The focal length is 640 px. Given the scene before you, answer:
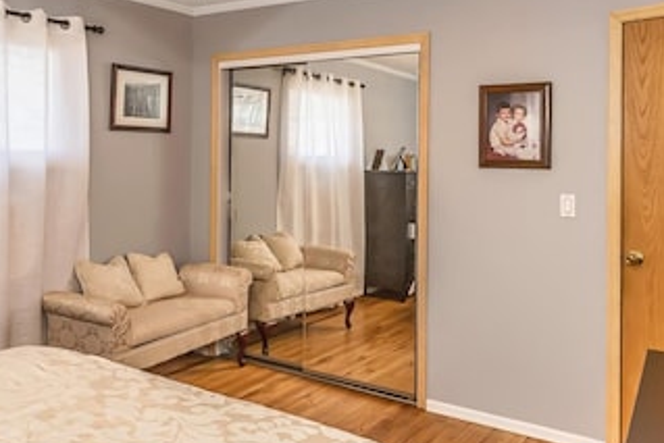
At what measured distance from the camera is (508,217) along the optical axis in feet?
11.6

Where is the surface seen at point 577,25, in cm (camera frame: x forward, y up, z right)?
(325, 99, 122)

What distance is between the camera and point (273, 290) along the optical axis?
14.5 ft

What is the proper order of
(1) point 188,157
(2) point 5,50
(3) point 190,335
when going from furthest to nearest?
1. (1) point 188,157
2. (3) point 190,335
3. (2) point 5,50

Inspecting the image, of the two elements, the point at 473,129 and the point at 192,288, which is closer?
the point at 473,129

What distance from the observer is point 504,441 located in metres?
3.51

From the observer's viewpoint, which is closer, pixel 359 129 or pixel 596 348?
pixel 596 348

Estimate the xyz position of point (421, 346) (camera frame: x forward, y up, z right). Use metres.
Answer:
(3.88, -0.70, 0.50)

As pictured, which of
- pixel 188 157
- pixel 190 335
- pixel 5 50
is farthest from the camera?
pixel 188 157

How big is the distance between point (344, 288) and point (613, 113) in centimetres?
188

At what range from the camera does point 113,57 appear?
13.1 feet

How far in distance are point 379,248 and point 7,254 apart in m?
2.14

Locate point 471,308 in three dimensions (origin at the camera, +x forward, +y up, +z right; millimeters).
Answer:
(3700, -462, 753)

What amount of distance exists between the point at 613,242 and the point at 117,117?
117 inches

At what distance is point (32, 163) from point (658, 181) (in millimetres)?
3226

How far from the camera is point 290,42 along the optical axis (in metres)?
4.14

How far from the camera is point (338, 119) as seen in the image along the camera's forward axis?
13.3 ft

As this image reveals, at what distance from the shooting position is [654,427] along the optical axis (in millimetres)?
1650

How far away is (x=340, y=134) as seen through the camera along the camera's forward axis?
4.05 m

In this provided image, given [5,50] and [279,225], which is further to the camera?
[279,225]

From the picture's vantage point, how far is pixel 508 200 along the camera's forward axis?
3.52 m

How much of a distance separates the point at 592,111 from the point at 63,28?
2.95m

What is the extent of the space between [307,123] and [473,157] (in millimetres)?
1146
